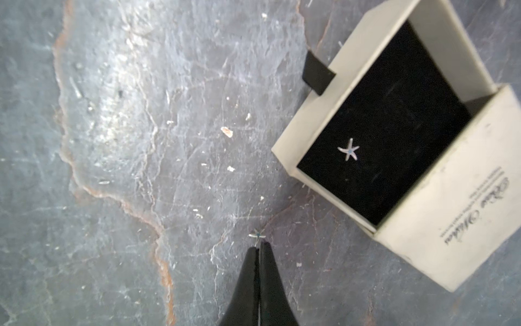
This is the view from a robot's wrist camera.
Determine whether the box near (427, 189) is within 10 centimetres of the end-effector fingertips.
Yes

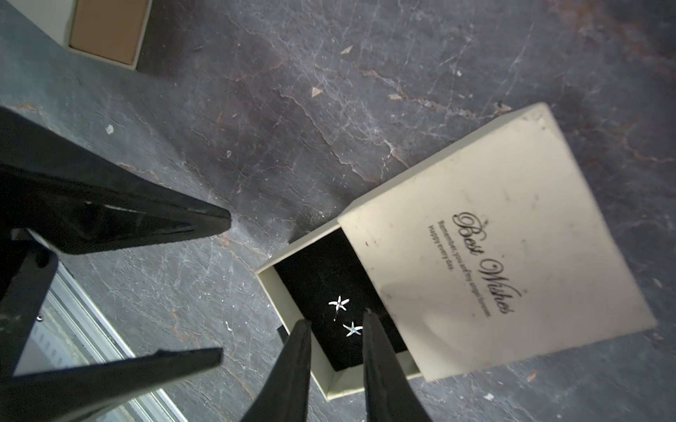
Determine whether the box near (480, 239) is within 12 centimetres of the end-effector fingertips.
Yes

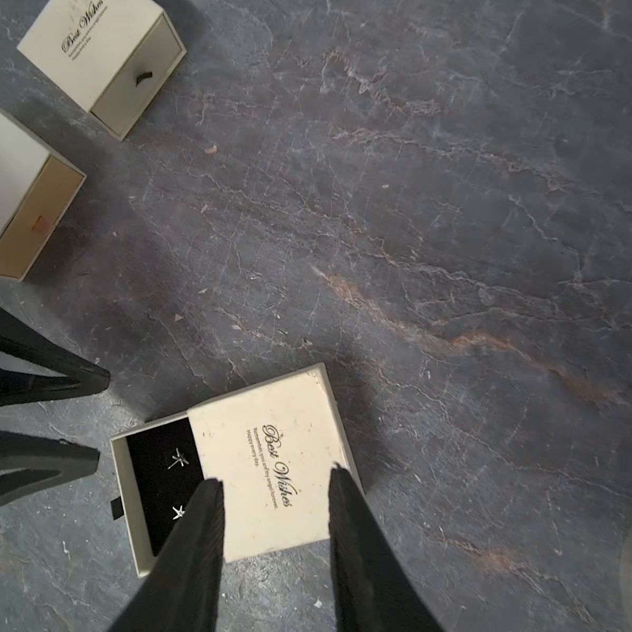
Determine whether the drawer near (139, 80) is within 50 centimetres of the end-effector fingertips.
Yes

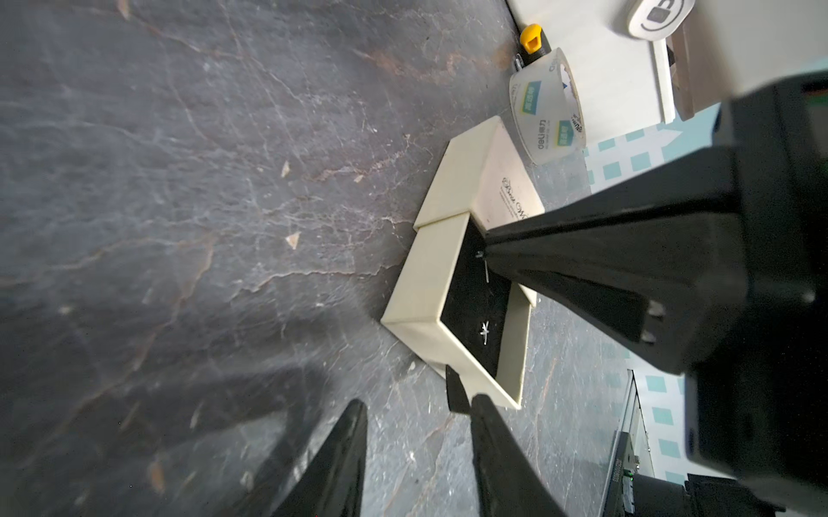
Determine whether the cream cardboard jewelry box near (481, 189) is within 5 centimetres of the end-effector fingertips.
No

